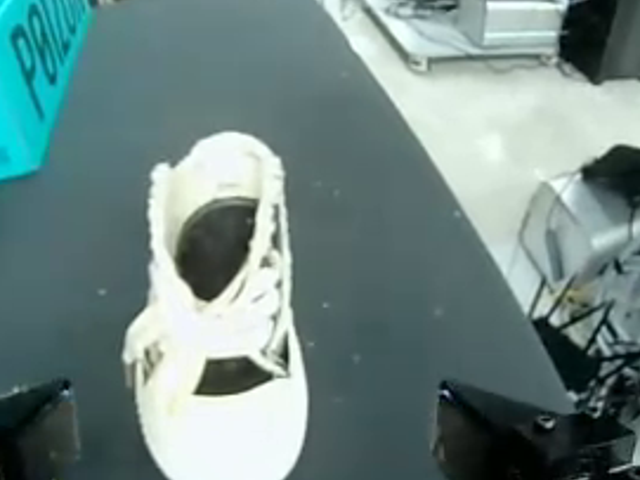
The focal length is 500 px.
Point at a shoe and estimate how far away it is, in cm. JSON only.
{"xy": [220, 322], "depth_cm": 24.6}
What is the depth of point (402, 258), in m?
0.36
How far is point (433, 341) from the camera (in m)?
0.31
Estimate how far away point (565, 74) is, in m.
1.86
